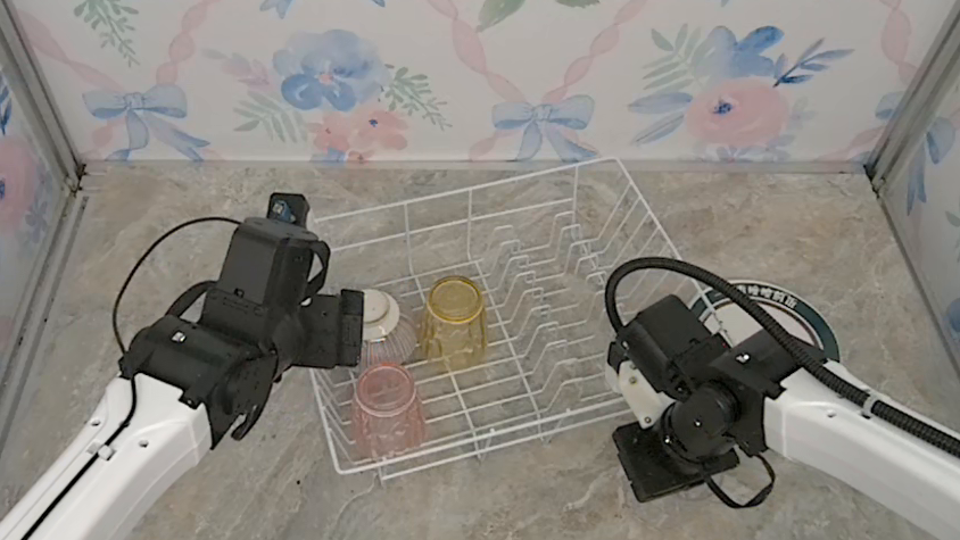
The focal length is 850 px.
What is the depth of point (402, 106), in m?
1.191
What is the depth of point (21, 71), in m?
1.096
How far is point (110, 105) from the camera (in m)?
1.180
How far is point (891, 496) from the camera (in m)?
0.529
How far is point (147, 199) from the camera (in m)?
1.197
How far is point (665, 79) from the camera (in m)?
1.152
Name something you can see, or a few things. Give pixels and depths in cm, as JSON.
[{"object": "pink glass cup", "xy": [388, 418], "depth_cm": 87.1}]
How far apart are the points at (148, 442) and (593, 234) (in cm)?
75.6
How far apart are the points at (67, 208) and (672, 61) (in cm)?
87.7
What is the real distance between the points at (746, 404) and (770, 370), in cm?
3.0
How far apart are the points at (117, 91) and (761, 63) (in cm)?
87.4
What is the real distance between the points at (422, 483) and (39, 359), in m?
0.497
